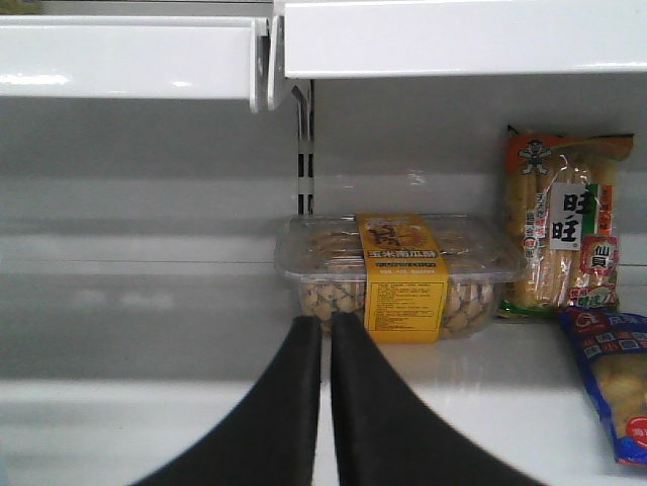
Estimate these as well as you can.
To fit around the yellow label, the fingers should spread 0.074 m.
